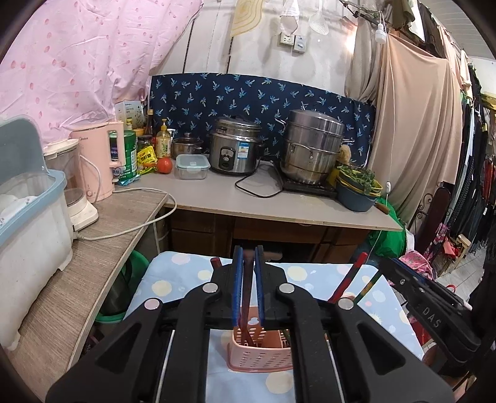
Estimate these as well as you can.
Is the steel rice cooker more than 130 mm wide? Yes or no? yes
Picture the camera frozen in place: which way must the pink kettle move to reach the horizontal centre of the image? right
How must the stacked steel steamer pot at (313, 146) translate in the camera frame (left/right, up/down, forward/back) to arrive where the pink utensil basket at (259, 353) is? left by 263 mm, down by 421 mm, back by 580 mm
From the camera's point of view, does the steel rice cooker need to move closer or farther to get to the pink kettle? closer
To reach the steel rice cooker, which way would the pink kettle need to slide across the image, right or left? right
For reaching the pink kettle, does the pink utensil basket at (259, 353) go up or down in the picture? up
